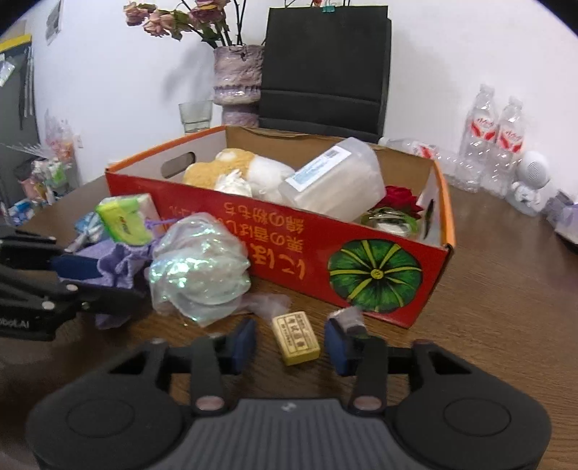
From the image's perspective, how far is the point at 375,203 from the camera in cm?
24.3

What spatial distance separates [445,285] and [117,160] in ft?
4.46

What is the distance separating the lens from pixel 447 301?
0.659 ft

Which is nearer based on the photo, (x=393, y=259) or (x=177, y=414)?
(x=177, y=414)

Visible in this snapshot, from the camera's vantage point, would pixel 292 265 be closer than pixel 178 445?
No

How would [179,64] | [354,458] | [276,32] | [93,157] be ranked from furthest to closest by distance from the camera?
[93,157] → [179,64] → [276,32] → [354,458]

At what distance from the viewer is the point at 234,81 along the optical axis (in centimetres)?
49.1

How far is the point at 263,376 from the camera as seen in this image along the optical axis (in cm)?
14.8

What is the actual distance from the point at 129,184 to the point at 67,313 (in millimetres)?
159

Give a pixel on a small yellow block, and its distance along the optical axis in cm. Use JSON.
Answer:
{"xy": [296, 338], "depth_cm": 15.7}

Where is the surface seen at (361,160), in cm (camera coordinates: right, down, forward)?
(5.9, -8.3, 20.7)

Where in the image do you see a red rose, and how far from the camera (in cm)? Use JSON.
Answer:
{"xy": [399, 197], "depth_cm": 24.9}

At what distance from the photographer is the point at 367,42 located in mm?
349

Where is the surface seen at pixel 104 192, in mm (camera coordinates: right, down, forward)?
(-317, -116, 368)

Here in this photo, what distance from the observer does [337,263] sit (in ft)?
0.55

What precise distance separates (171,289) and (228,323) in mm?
47

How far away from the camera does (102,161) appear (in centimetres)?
109.6

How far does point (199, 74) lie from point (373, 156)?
2.384 feet

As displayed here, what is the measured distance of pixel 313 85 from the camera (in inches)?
17.42
